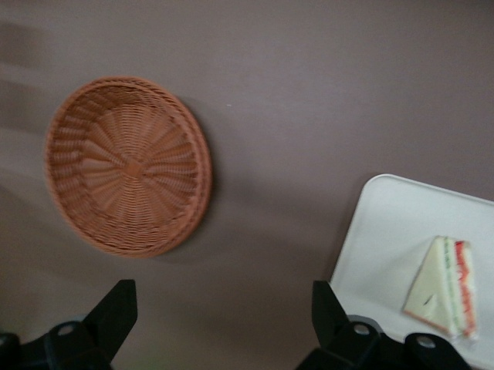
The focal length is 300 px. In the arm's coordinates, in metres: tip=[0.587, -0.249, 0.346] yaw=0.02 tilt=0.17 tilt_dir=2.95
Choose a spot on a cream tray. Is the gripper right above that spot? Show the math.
Cream tray: at (386, 239)
Where the gripper would land: (274, 193)
Offset right in the picture ≈ 0.182 m
Offset up in the picture ≈ -0.075 m
Picture right, in the arm's axes = (cos(yaw), sin(yaw)) = (cos(0.02), sin(0.02)) = (1.000, 0.020)
Picture up, in the arm's axes = (-sin(yaw), cos(yaw)) = (-0.020, 1.000)
Move = offset right · picture right + offset up · picture up = 0.182 · (1.000, 0.020) + (-0.075) · (-0.020, 1.000) = (0.183, -0.071) m
Target = tip + move = (0.587, -0.249) + (0.183, -0.071) = (0.770, -0.320) m
Length of the move = √(0.183² + (-0.071)²) = 0.196 m
Lined up (within 0.02 m)? 0.196 ≥ 0.02, so no
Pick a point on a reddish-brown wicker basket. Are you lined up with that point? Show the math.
Reddish-brown wicker basket: at (127, 166)
Where the gripper would land: (274, 193)
Offset right in the picture ≈ -0.252 m
Offset up in the picture ≈ 0.048 m
Picture right, in the arm's axes = (cos(yaw), sin(yaw)) = (cos(0.02), sin(0.02)) = (1.000, 0.020)
Picture up, in the arm's axes = (-sin(yaw), cos(yaw)) = (-0.020, 1.000)
Move = offset right · picture right + offset up · picture up = -0.252 · (1.000, 0.020) + 0.048 · (-0.020, 1.000) = (-0.253, 0.043) m
Target = tip + move = (0.587, -0.249) + (-0.253, 0.043) = (0.334, -0.206) m
Length of the move = √((-0.253)² + 0.043²) = 0.257 m
Lined up (within 0.02 m)? 0.257 ≥ 0.02, so no
